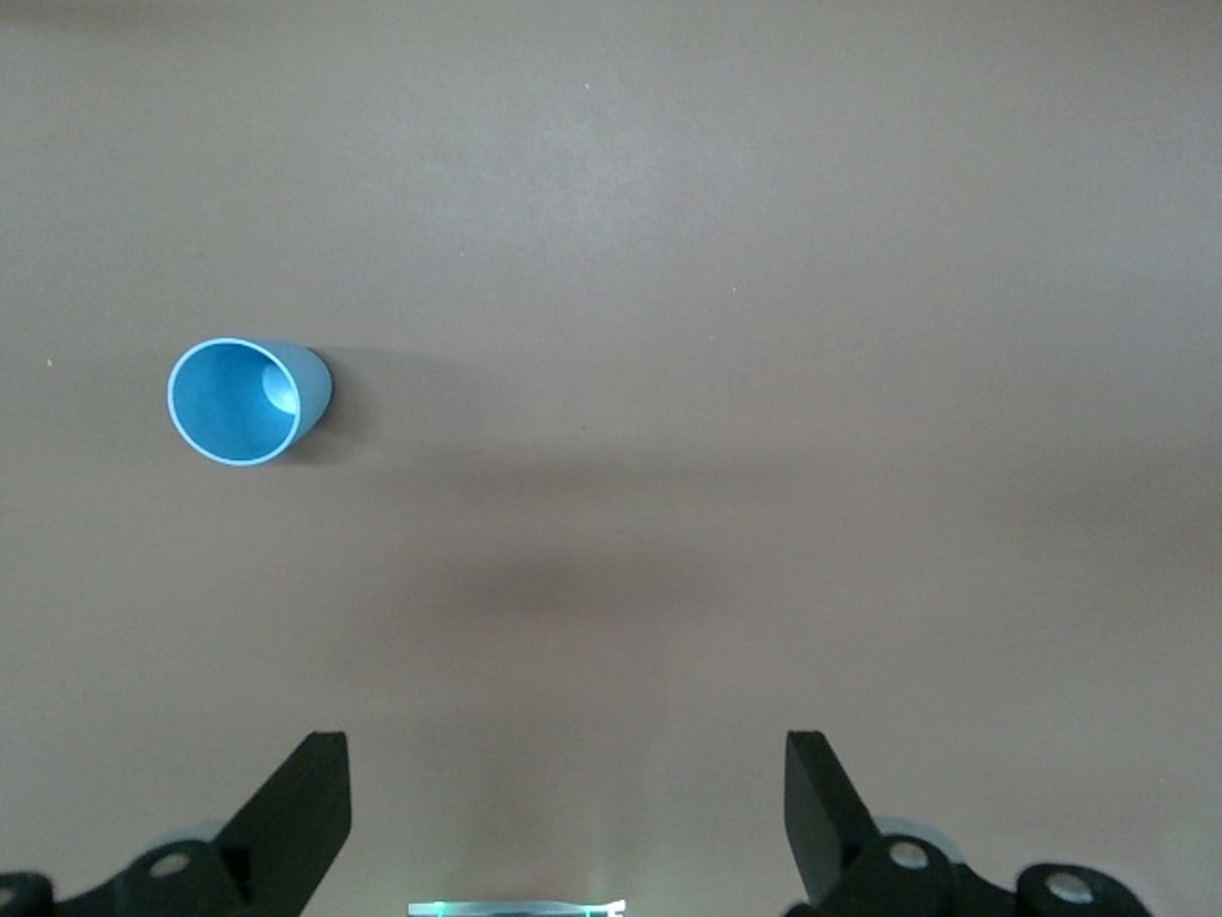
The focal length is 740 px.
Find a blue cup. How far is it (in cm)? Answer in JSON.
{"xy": [249, 396], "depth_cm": 52.3}
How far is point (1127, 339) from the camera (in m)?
0.579
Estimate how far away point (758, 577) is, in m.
0.613
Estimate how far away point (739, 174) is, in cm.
53.0
